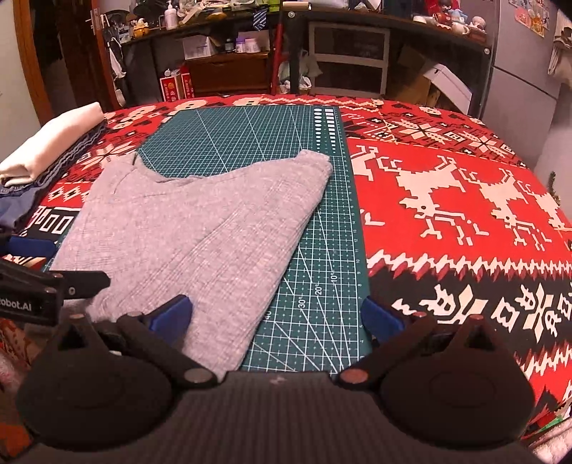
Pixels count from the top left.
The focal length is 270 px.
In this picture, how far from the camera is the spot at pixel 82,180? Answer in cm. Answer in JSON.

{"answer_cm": 30.8}

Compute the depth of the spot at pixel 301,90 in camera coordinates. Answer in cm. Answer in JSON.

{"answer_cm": 121.7}

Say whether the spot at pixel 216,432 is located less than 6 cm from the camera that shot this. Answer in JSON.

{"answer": true}

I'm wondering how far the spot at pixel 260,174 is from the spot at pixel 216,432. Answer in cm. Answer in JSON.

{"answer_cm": 21.6}

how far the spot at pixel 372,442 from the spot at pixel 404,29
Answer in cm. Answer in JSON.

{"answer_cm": 136.2}

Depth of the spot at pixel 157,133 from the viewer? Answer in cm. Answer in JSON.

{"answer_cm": 38.7}

